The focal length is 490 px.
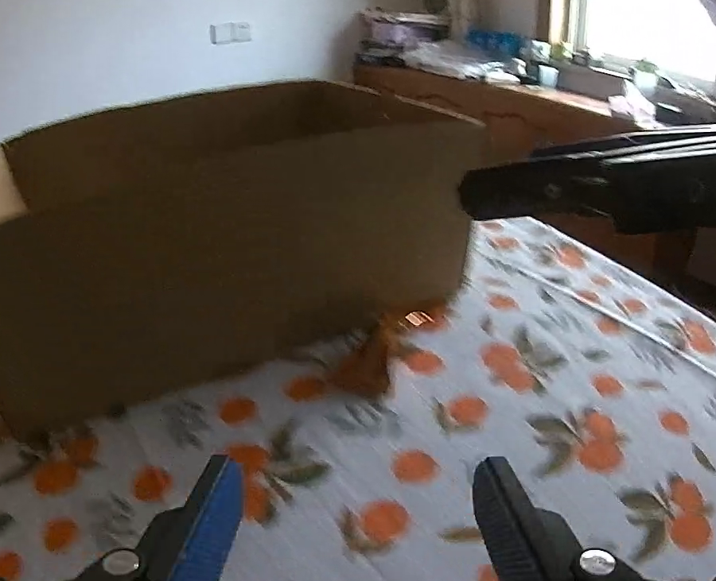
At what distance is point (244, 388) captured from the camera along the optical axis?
25.7 centimetres

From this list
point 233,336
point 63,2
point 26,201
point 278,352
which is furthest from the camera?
point 63,2

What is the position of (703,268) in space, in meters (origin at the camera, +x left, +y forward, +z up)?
(-1.200, 1.394, 0.110)

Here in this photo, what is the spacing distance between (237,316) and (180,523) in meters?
0.17

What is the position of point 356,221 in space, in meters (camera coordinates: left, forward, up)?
(0.001, 0.261, 0.037)

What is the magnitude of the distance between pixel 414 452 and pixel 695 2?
195.2 cm

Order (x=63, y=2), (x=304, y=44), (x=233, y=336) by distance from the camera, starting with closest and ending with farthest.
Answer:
(x=233, y=336) → (x=63, y=2) → (x=304, y=44)

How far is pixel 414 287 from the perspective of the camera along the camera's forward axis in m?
0.31

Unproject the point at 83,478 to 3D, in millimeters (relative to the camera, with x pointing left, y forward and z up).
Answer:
(134, 198, -88)

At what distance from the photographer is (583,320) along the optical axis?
0.32 metres

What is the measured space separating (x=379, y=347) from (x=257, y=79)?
2.01 m

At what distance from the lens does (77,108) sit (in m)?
1.59

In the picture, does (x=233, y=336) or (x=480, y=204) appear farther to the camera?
(x=233, y=336)

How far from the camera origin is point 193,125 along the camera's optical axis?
40.1 cm

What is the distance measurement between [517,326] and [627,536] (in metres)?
0.16

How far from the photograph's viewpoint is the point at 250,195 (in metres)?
0.22

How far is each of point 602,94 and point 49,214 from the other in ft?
6.08

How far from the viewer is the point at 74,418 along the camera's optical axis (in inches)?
8.80

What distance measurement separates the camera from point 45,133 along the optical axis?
33.4cm

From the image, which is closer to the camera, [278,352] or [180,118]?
[278,352]

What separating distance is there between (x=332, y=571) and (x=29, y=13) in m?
2.02

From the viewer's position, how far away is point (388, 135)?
0.24 metres
